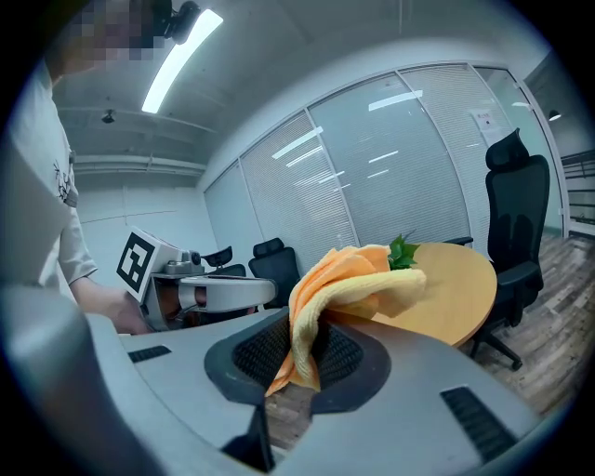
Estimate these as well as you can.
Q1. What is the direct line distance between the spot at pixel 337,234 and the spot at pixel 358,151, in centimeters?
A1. 84 cm

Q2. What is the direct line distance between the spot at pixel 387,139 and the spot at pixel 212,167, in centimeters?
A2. 252 cm

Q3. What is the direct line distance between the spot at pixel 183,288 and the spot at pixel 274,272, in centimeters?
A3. 138 cm

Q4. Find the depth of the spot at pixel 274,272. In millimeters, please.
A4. 1447 mm

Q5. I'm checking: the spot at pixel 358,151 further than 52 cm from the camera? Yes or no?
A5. yes

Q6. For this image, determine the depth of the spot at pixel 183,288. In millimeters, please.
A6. 110 mm

